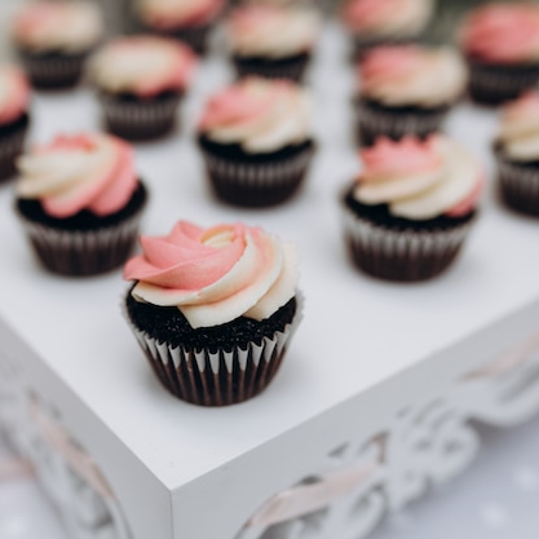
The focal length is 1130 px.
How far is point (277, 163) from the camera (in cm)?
42.7
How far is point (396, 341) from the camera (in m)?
0.359
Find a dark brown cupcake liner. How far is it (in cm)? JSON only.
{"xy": [217, 366], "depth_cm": 32.4}
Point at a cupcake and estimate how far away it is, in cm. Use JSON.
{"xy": [213, 309], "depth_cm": 32.2}
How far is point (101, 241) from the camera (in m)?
0.391
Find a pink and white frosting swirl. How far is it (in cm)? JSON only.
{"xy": [215, 273], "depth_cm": 32.5}
